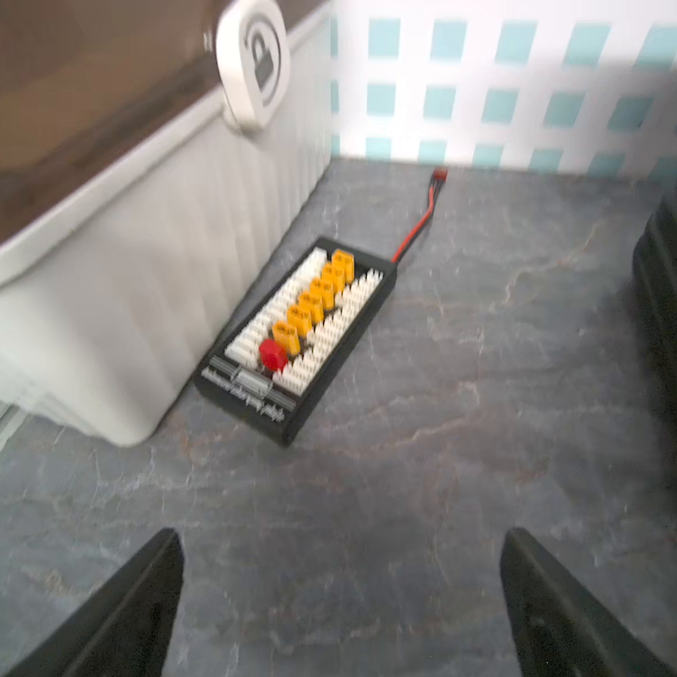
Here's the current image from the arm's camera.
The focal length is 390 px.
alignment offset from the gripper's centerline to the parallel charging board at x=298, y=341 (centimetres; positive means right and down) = (-2.2, 2.0)
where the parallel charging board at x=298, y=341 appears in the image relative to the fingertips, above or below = above
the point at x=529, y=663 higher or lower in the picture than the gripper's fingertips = lower
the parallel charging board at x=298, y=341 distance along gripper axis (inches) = 5.8
